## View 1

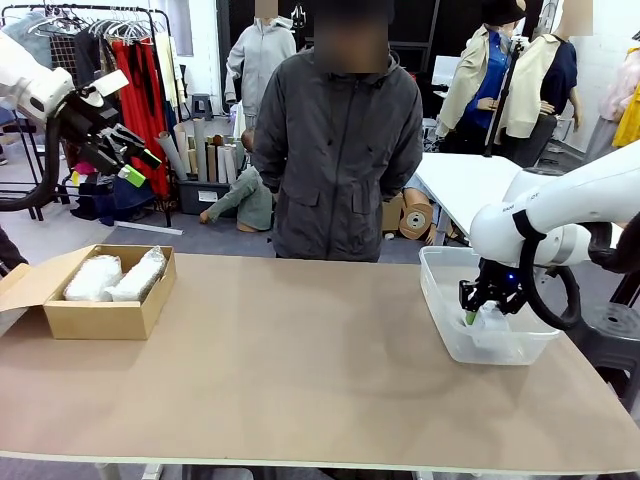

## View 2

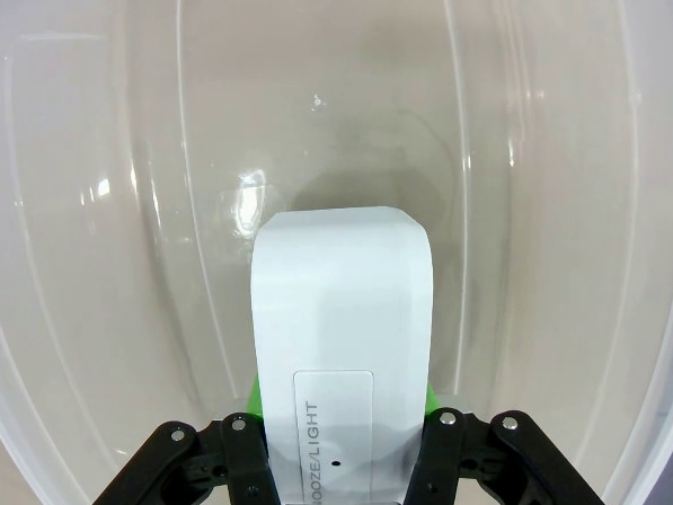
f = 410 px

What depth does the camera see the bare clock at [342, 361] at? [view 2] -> About 9.8 cm
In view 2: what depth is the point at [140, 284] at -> About 18.4 cm
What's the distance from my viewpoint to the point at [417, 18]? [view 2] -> About 14.3 cm
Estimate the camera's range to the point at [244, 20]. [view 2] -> About 14.6 cm
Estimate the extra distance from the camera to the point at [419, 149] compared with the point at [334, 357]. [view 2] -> About 6.1 cm
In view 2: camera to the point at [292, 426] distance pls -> About 10.2 cm
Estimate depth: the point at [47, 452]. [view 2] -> About 23.2 cm
